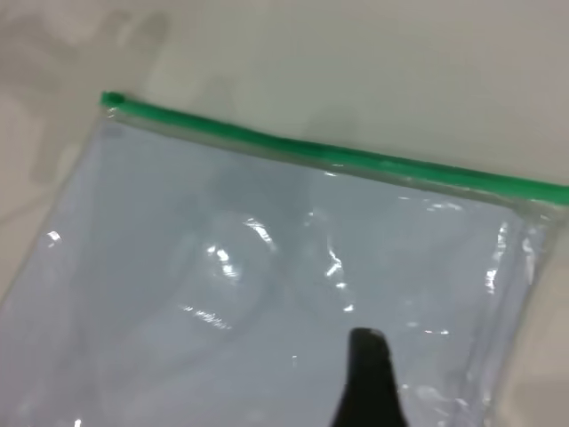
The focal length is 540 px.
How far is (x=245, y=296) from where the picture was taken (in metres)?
0.312

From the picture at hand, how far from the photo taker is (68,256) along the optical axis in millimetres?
371

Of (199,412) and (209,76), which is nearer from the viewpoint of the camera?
(199,412)

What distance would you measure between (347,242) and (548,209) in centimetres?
10.1

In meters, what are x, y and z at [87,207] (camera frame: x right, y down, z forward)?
(-0.134, -0.007, 0.379)

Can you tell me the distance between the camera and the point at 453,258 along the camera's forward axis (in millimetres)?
276

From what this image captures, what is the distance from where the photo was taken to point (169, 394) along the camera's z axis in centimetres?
31.1

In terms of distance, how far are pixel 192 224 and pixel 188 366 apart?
86 mm

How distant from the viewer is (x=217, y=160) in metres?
0.349

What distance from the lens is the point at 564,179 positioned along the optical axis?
26.9 cm

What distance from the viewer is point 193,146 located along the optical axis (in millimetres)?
360

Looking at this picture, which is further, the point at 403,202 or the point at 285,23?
the point at 285,23

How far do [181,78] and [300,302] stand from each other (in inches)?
7.29

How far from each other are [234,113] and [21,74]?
0.216 m

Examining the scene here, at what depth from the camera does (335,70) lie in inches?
13.26

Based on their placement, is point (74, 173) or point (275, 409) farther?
point (74, 173)

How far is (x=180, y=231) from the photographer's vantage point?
1.125 ft

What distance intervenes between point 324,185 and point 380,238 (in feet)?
0.153

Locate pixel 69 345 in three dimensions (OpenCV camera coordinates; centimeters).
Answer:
(-13.3, 8.1, 34.6)

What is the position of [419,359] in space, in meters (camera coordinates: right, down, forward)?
(0.069, 0.070, 0.268)

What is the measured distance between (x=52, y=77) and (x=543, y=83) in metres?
0.357
